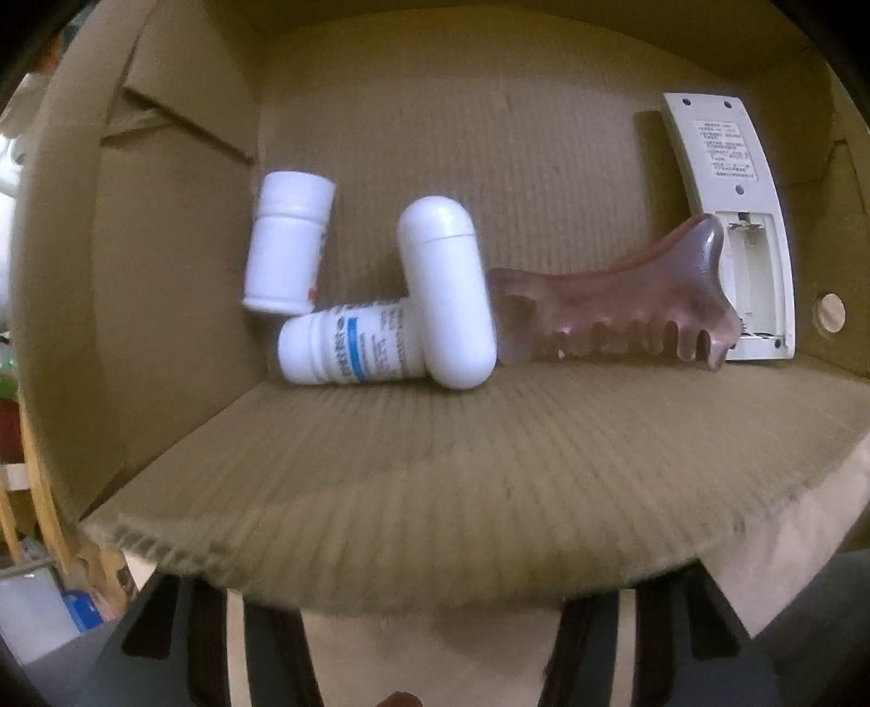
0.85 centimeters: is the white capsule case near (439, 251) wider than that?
yes
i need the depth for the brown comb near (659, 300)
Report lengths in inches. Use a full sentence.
The brown comb near (659, 300) appears at a camera distance of 3.9 inches.
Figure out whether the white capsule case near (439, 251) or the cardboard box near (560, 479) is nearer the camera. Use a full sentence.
Of the white capsule case near (439, 251) and the cardboard box near (560, 479), the one nearer the lens is the cardboard box.
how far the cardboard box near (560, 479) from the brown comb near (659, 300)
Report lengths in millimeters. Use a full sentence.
The cardboard box near (560, 479) and the brown comb near (659, 300) sit about 87 millimeters from each other.
